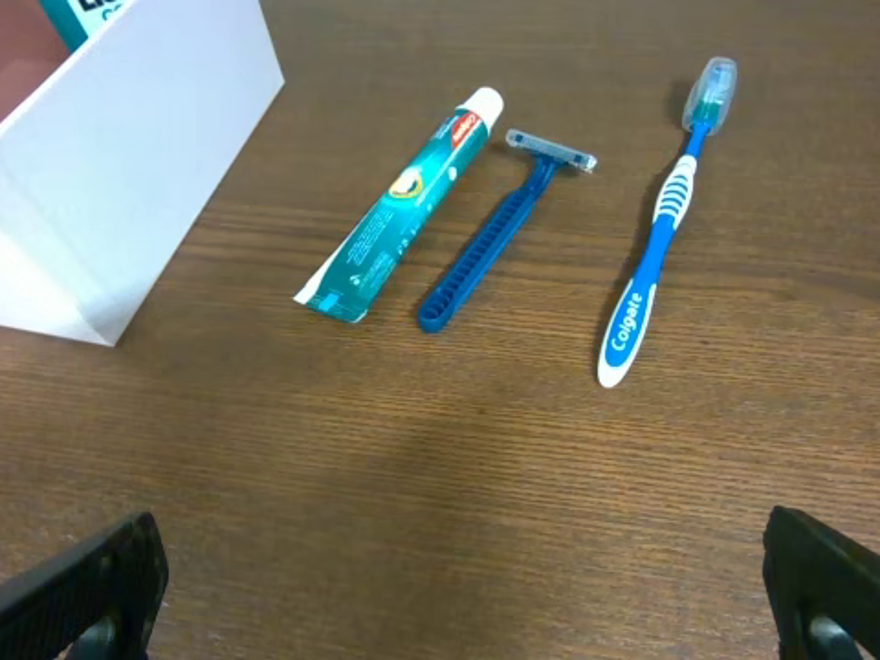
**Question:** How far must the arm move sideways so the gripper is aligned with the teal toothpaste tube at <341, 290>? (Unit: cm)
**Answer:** Left: 4.6 centimeters

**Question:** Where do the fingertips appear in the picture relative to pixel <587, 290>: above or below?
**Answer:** Below

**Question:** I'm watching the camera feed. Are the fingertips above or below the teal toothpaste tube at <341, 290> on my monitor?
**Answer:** Below

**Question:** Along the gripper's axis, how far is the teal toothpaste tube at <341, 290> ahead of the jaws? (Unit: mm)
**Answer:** About 159 millimeters

